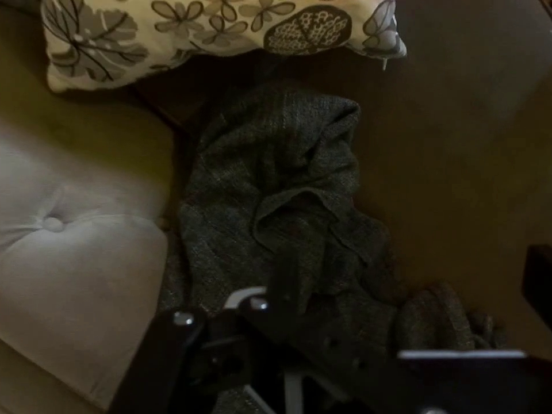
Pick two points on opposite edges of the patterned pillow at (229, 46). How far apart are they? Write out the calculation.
Actual span: about 43.0 cm
Edge pixels: (46, 46), (406, 46)
Span in the image = 406 - 46 = 360 px
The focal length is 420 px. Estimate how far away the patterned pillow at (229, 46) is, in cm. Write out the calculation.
Depth = focal length * actual span / span in the image = 420 * 43.0 / 360 = 50.2 cm
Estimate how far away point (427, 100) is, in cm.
62.3
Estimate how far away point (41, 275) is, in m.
0.405
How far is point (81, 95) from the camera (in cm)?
55.5
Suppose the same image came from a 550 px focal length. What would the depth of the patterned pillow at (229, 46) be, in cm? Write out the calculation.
Depth = focal length * actual span / span in the image = 550 * 43.0 / 360 = 65.7 cm
